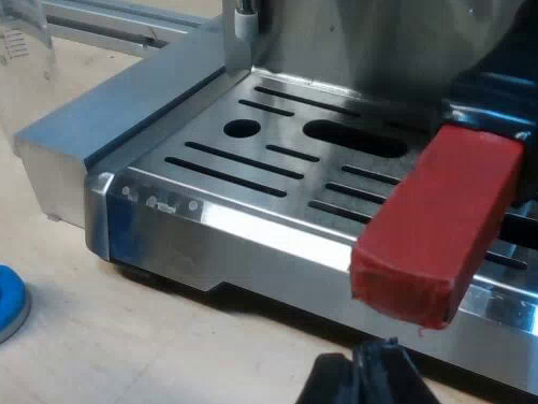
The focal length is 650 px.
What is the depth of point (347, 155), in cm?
31.9
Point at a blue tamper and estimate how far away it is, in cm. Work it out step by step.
Location: (5, 304)
Opposite edges: (12, 270), (12, 334)
Size in the image = 334 - 270 = 64 px
Actual size ~ 3.1 cm
Depth = focal length * actual size / size in the image = 650 * 3.1 / 64 = 31.5 cm
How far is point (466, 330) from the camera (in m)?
0.25
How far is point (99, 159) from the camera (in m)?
0.34
